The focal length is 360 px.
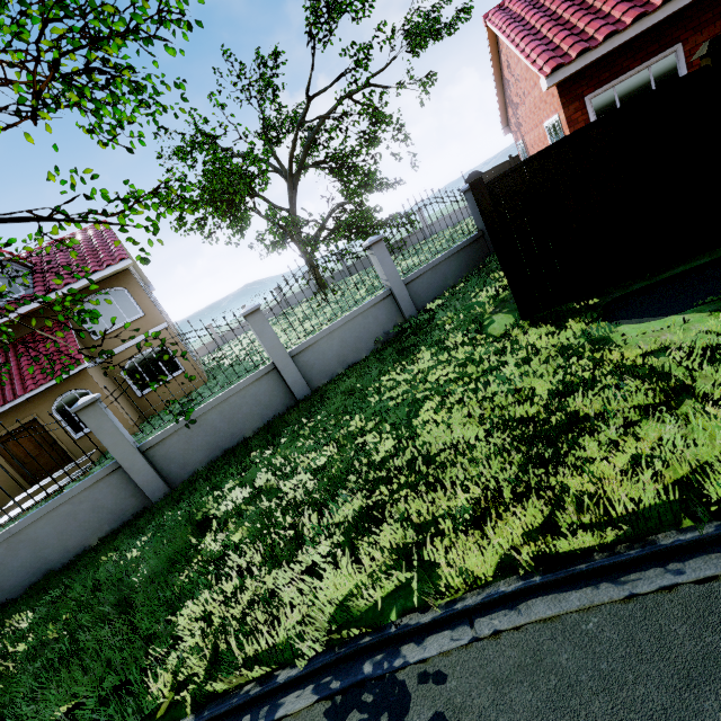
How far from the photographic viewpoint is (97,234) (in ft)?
58.0

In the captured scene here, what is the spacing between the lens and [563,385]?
4469mm

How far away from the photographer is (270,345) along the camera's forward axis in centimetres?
839

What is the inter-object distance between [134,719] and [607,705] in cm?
401

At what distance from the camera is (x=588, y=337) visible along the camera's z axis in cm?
513

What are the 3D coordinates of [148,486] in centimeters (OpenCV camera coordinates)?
(-443, 262, 752)

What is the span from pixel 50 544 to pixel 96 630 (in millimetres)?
3459

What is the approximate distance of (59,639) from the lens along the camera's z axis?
480 centimetres

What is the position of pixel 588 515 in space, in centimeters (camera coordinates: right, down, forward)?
(176, 119, 278)

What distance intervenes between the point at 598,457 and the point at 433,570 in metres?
1.76

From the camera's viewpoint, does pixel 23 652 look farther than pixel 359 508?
Yes

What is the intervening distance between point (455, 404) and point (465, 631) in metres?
2.95

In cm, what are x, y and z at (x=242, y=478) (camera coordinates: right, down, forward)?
(-205, 205, 627)

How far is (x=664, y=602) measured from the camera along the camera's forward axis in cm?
225

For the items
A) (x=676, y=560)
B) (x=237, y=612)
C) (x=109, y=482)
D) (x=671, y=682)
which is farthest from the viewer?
(x=109, y=482)

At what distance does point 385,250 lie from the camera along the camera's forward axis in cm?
948

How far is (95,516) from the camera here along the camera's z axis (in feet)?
23.9

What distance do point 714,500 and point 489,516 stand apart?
163 centimetres

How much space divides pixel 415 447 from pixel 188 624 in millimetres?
3256

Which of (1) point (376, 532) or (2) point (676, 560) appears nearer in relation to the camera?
(2) point (676, 560)

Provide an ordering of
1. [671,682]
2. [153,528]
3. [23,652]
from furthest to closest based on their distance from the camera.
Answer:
[153,528]
[23,652]
[671,682]

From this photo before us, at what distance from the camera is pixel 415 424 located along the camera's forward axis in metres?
5.36
